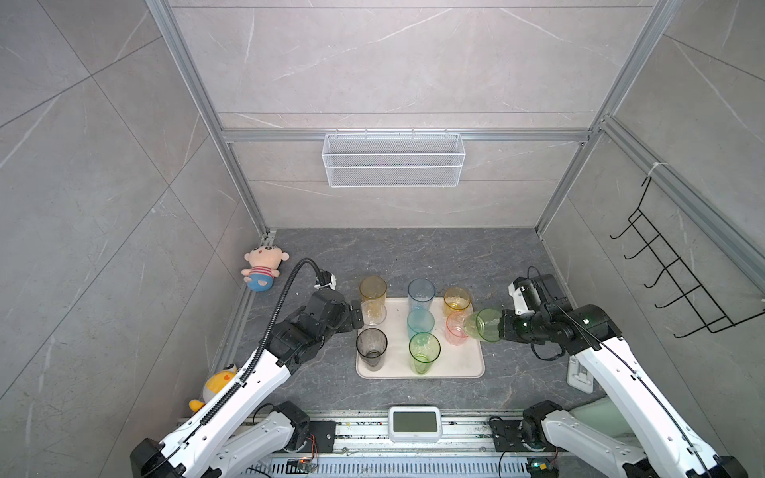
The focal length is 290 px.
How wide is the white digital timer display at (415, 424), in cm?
8.9
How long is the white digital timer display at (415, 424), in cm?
13.5
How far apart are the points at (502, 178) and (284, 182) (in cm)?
81.8
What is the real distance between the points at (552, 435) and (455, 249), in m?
0.690
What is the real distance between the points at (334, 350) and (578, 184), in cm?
103.1
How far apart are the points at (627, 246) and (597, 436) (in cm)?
56.7
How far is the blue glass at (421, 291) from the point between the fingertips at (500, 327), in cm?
23.6
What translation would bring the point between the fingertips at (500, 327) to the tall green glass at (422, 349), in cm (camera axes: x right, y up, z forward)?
-19.5, -6.5, 2.4
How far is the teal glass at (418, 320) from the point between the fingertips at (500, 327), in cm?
29.0
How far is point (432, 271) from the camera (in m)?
1.099
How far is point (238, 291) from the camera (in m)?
1.095
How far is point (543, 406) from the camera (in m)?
0.691
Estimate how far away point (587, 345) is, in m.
0.457
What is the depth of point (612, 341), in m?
0.461
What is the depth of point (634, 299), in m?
0.819
